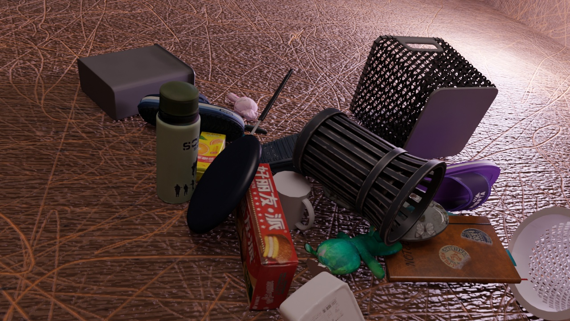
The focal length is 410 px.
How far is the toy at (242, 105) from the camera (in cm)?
109.4
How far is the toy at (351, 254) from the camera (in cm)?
72.6
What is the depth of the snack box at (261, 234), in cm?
69.6
